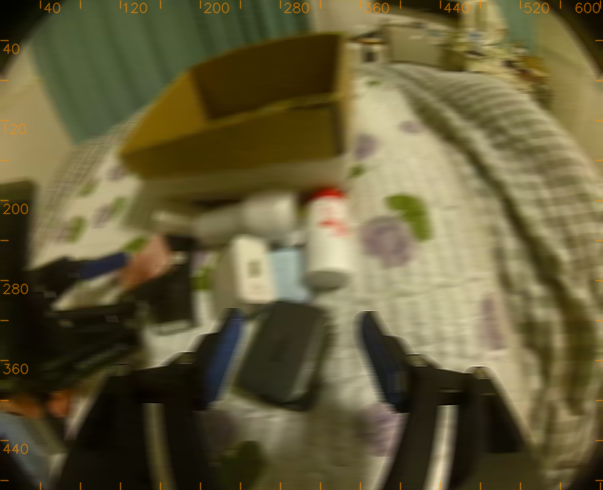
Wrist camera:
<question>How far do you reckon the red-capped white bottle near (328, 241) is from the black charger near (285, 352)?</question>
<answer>roughly 83 mm</answer>
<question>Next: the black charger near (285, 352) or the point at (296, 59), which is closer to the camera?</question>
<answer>the black charger near (285, 352)</answer>
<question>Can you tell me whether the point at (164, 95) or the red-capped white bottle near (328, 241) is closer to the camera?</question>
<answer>the red-capped white bottle near (328, 241)</answer>
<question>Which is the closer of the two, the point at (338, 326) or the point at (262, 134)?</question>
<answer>the point at (262, 134)</answer>
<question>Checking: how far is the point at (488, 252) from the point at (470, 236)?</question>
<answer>roughly 21 mm</answer>
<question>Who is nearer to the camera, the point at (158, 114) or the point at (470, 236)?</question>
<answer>the point at (470, 236)</answer>
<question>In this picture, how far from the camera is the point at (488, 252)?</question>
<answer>roughly 140 mm</answer>
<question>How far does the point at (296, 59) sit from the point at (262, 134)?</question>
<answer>roughly 188 mm</answer>
